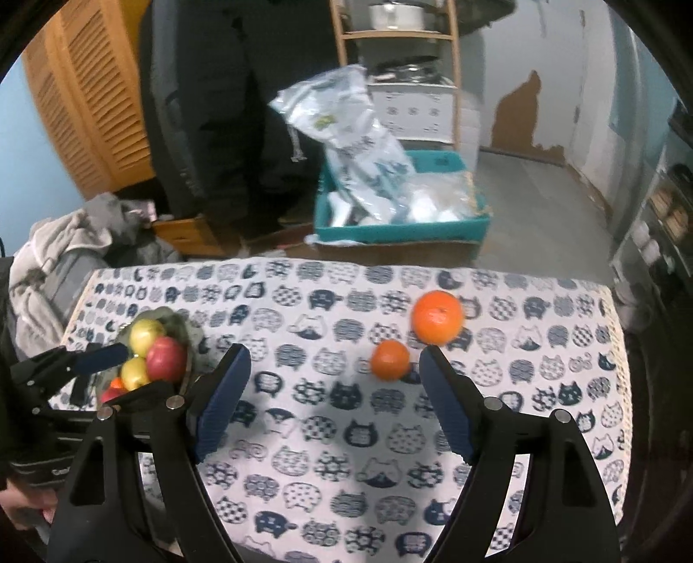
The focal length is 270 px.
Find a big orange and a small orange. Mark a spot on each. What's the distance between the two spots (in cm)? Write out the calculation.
Big orange: pixel (438, 317), depth ≈ 28.6 cm
Small orange: pixel (390, 360), depth ≈ 28.4 cm
Gap in the image plane ≈ 7.2 cm
Depth gap = 28.6 − 28.4 = 0.2 cm
Distance = √(gap in the image plane² + depth gap²) = √(7.2² + 0.2²) = 7.2 cm
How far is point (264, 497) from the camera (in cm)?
22.0
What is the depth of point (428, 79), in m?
0.560
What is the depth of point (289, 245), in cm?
82.6
